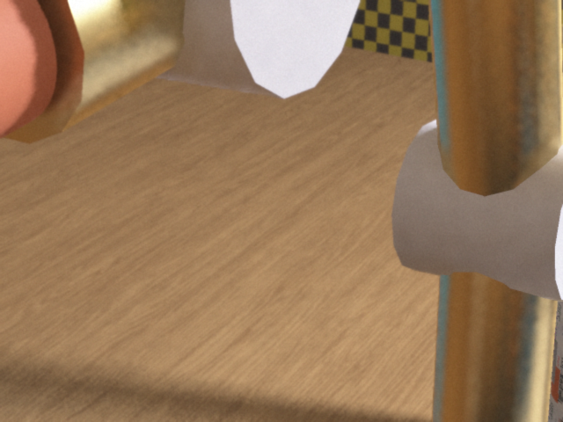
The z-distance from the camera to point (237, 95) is 4.2 m.
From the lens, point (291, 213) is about 3.3 m away.
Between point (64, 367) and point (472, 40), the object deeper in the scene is point (64, 367).
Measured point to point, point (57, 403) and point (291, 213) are 1.0 m apart.
